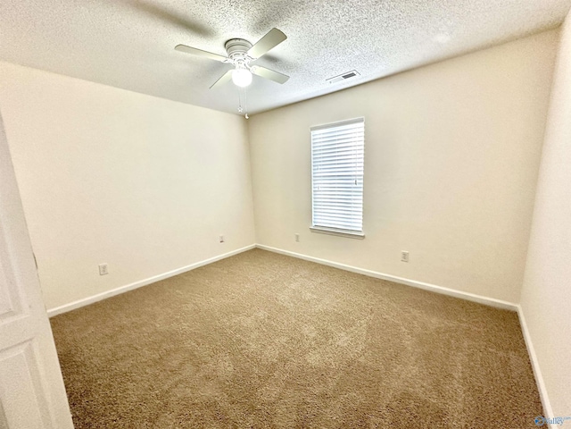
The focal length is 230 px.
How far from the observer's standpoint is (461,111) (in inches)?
85.4

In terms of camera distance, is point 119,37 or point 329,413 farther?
point 119,37

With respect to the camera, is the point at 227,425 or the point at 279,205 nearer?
the point at 227,425

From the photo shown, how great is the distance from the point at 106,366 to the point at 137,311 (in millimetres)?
771

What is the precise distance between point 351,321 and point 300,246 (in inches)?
68.9

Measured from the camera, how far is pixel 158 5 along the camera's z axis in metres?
1.39

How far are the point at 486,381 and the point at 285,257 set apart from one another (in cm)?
274

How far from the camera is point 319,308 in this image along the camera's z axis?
2.33 meters

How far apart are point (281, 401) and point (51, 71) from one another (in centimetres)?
345

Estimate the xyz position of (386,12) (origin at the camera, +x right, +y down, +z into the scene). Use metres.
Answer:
(0.67, -1.34, 1.51)

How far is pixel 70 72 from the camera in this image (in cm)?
223

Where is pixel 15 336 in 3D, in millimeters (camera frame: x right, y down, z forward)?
(-991, 447, 835)

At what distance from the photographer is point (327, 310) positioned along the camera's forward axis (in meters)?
2.30

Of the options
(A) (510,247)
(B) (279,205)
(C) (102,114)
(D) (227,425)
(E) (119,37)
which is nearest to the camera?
(D) (227,425)

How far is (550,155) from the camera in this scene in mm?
1637

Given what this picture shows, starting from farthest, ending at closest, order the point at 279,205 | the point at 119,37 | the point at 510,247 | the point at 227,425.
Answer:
the point at 279,205 > the point at 510,247 > the point at 119,37 > the point at 227,425

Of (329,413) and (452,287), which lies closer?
(329,413)

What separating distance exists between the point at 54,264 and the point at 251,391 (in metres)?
2.42

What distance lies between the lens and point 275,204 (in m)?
3.98

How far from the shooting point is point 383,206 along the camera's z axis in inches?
110

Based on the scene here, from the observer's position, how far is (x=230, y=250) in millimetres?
4027

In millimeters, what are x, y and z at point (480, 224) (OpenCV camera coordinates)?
(1892, 100, 2209)

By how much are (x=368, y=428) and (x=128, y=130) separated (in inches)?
139
